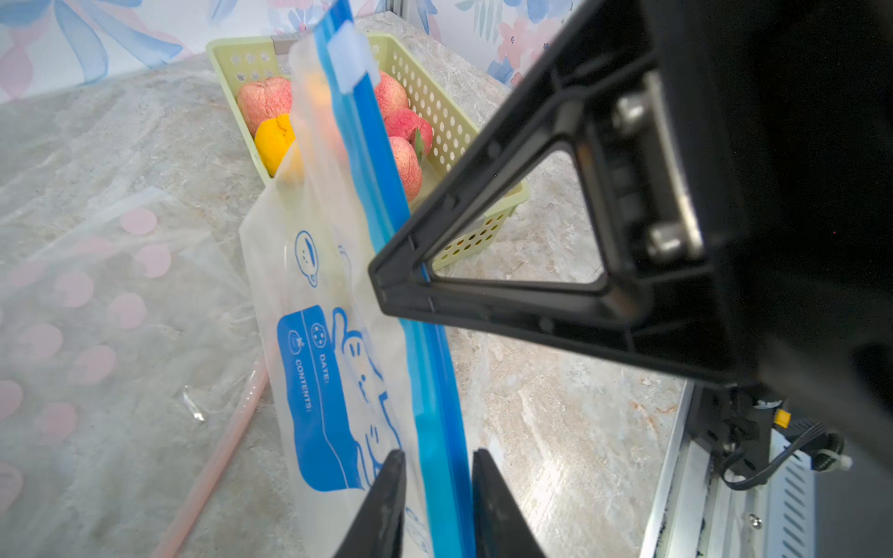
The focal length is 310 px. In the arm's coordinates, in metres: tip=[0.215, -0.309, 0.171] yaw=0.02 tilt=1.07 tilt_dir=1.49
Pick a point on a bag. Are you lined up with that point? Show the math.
Bag: at (314, 310)
Going straight down, the gripper lands at: (440, 460)
Offset right in the image ≈ -0.057 m
Offset up in the image ≈ 0.067 m
Image right, in the arm's axes = (cos(yaw), sin(yaw)) = (cos(0.02), sin(0.02)) = (1.000, 0.020)
Image up, in the arm's axes = (-sin(yaw), cos(yaw)) = (-0.020, 1.000)
Move = offset right × image right + offset up × image up = -0.057 × (1.000, 0.020) + 0.067 × (-0.020, 1.000) = (-0.058, 0.066) m
Goal = tip + move = (0.215, -0.309) + (-0.058, 0.066) = (0.157, -0.243) m
Distance to move = √((-0.058)² + 0.066²) = 0.088 m
Lined up (within 0.02 m)? 0.088 ≥ 0.02, so no
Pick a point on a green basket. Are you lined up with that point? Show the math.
Green basket: at (246, 61)
Going straight down, the gripper lands at: (440, 460)
Offset right in the image ≈ -0.192 m
Offset up in the image ≈ 0.355 m
Image right, in the arm's axes = (cos(yaw), sin(yaw)) = (cos(0.02), sin(0.02)) = (1.000, 0.020)
Image up, in the arm's axes = (-sin(yaw), cos(yaw)) = (-0.020, 1.000)
Move = offset right × image right + offset up × image up = -0.192 × (1.000, 0.020) + 0.355 × (-0.020, 1.000) = (-0.199, 0.351) m
Goal = tip + move = (0.215, -0.309) + (-0.199, 0.351) = (0.016, 0.042) m
Distance to move = √((-0.199)² + 0.351²) = 0.403 m
Lined up (within 0.02 m)? 0.403 ≥ 0.02, so no
